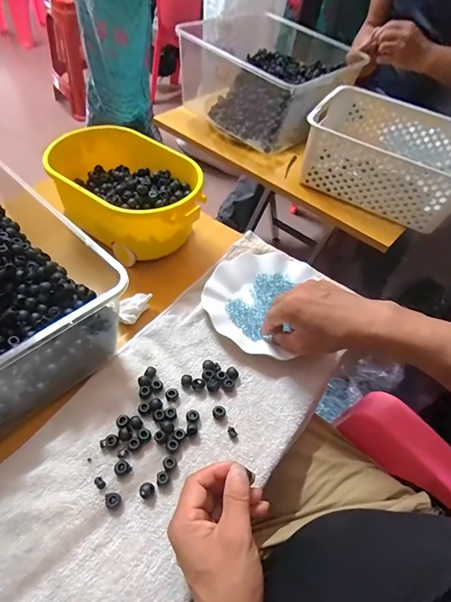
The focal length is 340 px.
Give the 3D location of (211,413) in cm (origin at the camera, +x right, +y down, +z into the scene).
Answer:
(-1.8, 13.5, 39.0)

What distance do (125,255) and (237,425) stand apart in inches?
11.73

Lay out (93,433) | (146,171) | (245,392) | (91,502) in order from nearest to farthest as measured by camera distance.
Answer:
(91,502), (93,433), (245,392), (146,171)

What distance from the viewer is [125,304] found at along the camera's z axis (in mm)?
449

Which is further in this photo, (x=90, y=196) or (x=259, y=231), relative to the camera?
(x=259, y=231)

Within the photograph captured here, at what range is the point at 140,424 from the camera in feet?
1.204

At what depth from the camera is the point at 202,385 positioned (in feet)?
1.343

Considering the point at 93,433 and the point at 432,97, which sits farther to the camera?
the point at 432,97

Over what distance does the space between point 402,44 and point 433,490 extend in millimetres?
1052

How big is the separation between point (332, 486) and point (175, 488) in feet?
0.644

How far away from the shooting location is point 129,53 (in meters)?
1.253

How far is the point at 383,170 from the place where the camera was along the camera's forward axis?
65.2 cm

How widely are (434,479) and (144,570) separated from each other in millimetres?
347

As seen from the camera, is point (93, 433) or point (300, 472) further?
point (300, 472)

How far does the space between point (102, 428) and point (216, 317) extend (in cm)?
19.8

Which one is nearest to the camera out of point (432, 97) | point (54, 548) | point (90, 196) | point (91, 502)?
point (54, 548)

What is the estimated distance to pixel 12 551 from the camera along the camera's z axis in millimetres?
271

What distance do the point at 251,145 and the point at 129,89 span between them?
2.761 feet

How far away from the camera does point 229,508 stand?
0.849ft

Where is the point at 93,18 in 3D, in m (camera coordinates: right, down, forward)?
(-0.458, -0.934, 1.290)

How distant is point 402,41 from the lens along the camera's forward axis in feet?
3.249

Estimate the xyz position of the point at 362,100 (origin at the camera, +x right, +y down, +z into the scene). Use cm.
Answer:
(26.4, -38.3, 77.6)

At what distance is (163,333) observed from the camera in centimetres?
45.1
